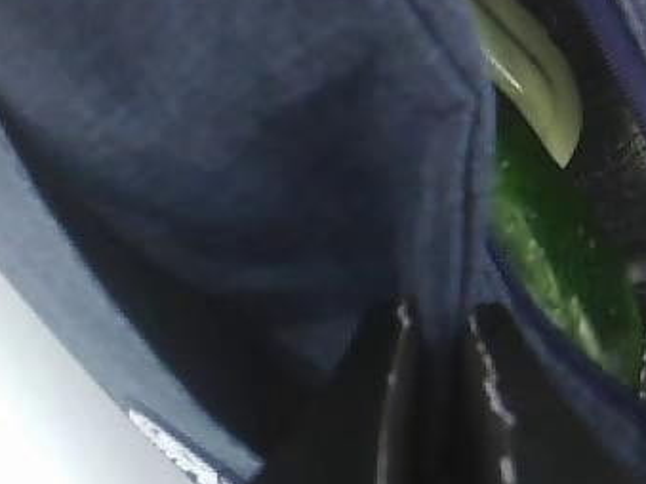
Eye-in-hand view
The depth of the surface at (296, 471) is 3 in.
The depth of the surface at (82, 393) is 10 in.
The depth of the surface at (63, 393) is 10 in.
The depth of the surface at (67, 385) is 10 in.
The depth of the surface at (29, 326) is 9 in.
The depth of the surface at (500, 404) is 4 in.
